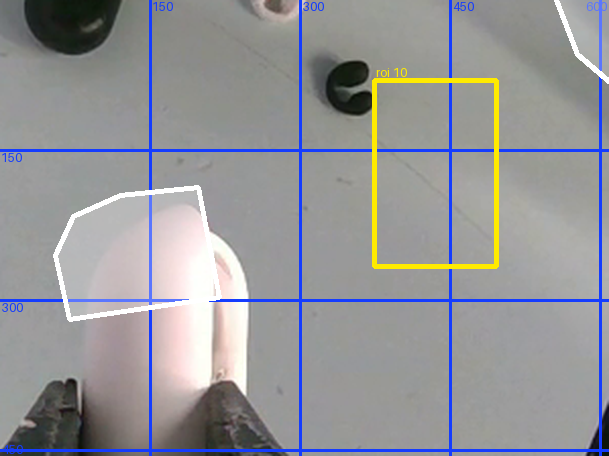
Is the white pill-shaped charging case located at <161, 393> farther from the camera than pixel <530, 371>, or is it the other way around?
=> pixel <530, 371>
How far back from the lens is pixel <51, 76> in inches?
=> 14.9 inches
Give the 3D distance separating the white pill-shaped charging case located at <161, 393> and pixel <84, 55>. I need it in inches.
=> 11.4 inches
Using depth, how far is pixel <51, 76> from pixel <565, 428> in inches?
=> 12.0 inches
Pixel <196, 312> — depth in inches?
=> 5.4 inches
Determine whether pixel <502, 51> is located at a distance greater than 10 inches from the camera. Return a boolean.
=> true
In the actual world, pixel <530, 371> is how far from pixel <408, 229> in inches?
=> 3.8 inches
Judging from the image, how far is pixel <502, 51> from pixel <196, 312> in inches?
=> 15.7 inches
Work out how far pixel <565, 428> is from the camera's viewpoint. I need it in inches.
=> 18.2 inches
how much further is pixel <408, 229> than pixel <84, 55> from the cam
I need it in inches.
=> 2.3 inches
